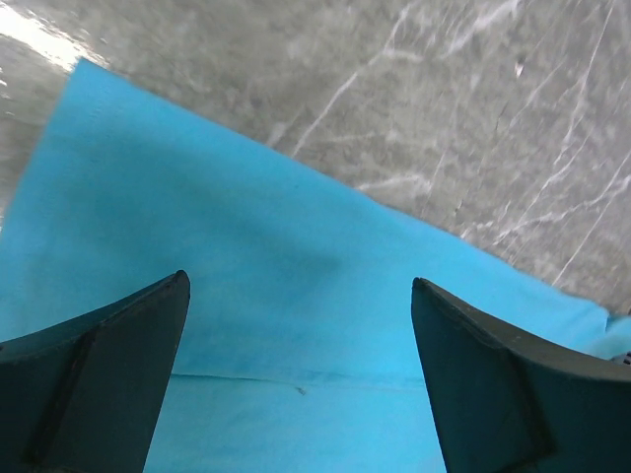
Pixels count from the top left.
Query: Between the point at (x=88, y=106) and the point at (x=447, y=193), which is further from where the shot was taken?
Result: the point at (x=447, y=193)
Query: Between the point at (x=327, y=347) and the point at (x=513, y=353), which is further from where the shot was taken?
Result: the point at (x=327, y=347)
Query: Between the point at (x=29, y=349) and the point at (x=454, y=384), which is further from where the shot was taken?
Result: the point at (x=454, y=384)
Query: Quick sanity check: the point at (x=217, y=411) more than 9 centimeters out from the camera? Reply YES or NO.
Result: YES
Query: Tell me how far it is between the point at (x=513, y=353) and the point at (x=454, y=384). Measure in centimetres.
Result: around 3.1 centimeters
